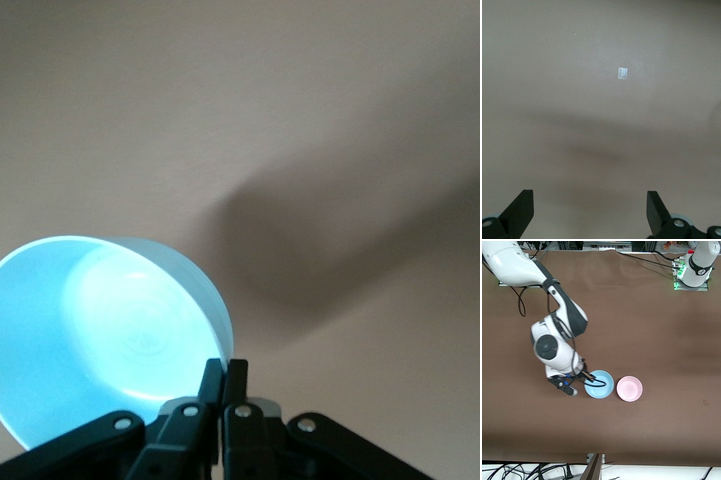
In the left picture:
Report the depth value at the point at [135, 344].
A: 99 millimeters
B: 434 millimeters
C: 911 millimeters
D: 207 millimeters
D: 207 millimeters
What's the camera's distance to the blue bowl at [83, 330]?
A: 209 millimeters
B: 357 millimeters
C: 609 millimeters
A: 209 millimeters
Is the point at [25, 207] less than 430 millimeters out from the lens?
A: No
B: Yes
B: Yes
